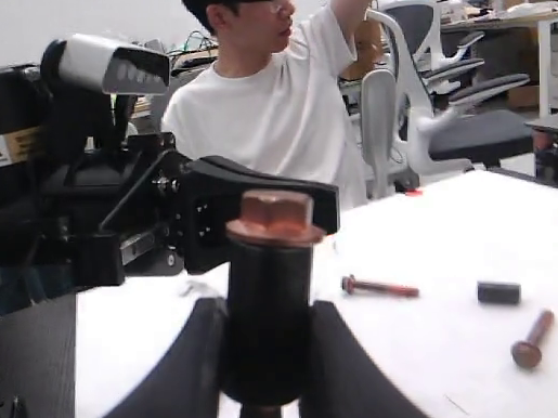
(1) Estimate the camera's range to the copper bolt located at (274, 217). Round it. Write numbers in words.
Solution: Eleven centimetres.
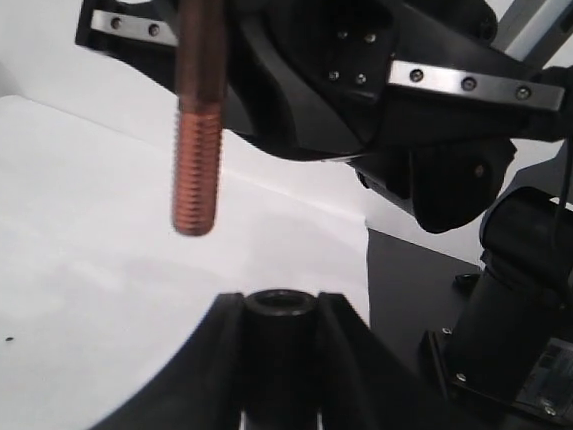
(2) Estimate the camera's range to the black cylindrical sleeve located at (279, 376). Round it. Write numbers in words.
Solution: Ten centimetres.
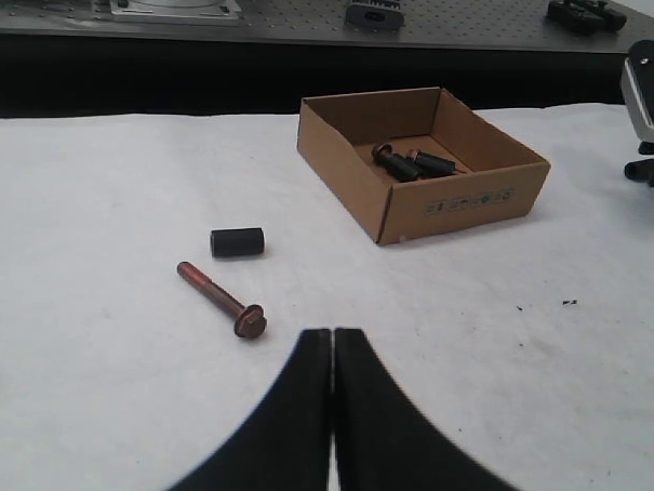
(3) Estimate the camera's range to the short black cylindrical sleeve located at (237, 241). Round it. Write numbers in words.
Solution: Thirty-four centimetres.
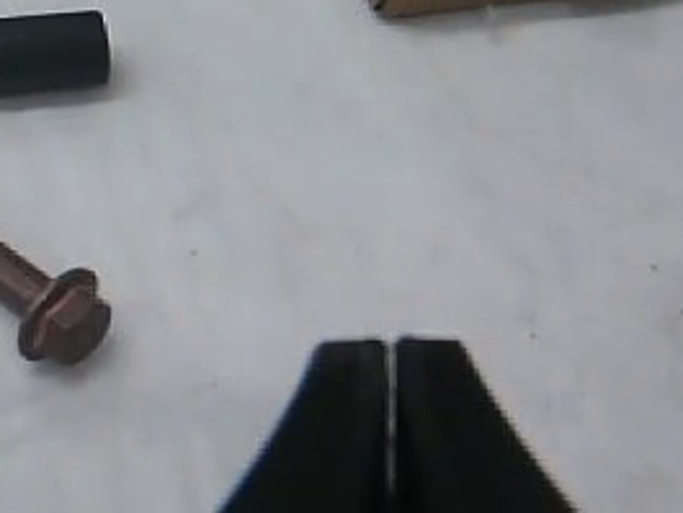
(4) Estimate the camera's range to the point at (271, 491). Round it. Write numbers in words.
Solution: Nine centimetres.
